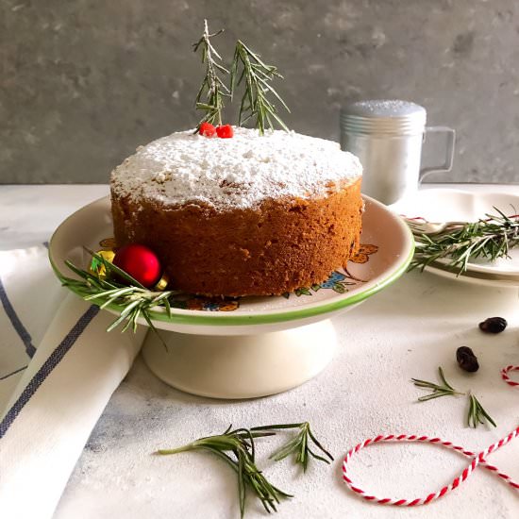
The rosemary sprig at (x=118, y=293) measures 0.038 m across.
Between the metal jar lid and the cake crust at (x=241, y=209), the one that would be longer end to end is the cake crust.
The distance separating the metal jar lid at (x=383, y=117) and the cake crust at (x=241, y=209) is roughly 0.365 m.
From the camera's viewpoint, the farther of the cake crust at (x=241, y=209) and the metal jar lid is the metal jar lid.
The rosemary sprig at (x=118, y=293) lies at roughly 0.570 m from the camera.
